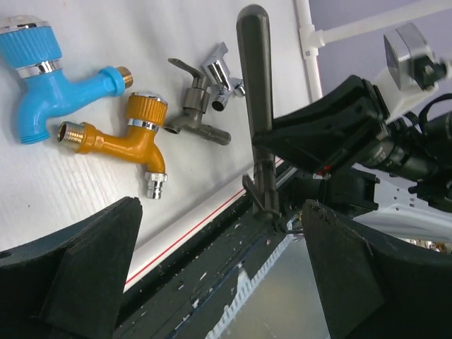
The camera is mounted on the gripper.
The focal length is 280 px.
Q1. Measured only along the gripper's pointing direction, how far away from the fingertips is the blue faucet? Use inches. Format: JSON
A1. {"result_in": 4.2}

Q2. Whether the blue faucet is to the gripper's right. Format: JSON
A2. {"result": false}

